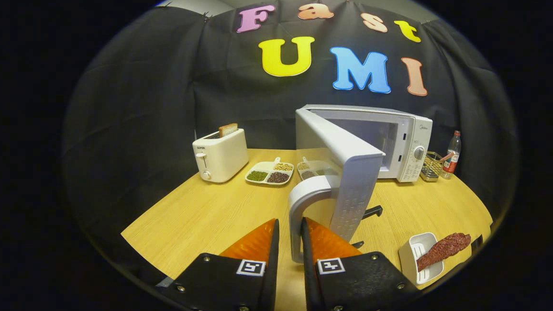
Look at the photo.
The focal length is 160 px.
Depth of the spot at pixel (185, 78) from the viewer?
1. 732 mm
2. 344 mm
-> 1
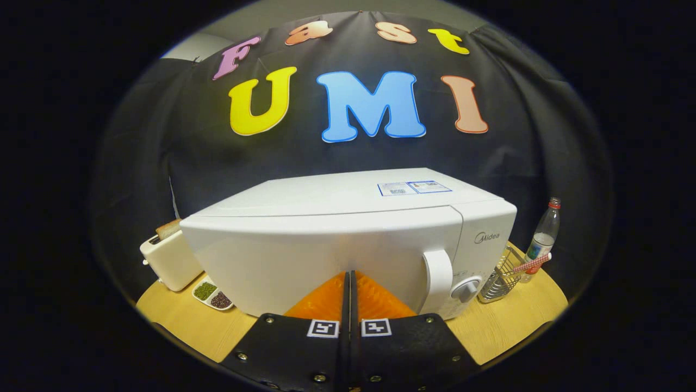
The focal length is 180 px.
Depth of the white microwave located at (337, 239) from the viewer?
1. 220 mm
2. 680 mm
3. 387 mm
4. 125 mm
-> 4
